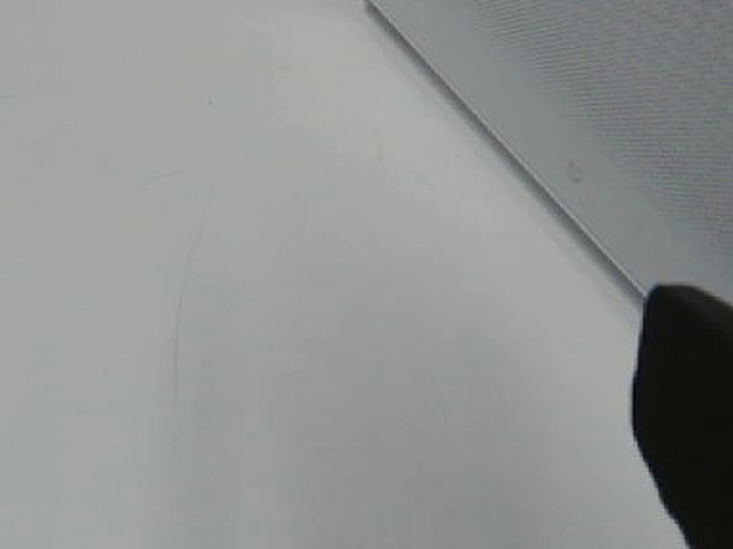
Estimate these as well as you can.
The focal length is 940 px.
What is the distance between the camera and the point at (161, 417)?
387 mm
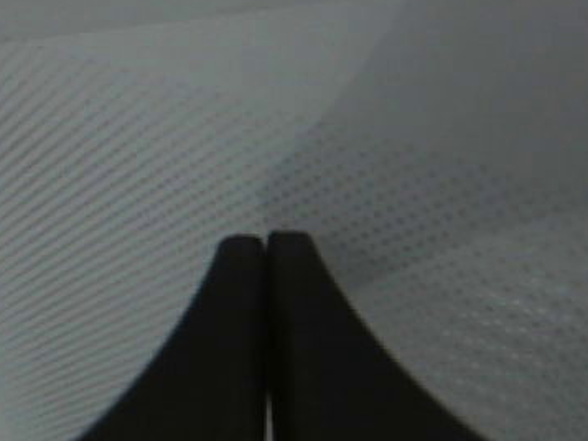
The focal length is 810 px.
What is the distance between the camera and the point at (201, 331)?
93 mm
